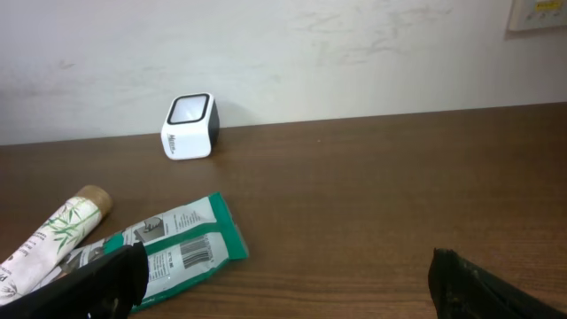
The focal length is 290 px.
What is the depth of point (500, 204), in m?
0.34
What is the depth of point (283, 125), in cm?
62.0
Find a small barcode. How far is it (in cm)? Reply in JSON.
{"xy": [196, 247], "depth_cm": 31.7}
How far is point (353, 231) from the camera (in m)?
0.33
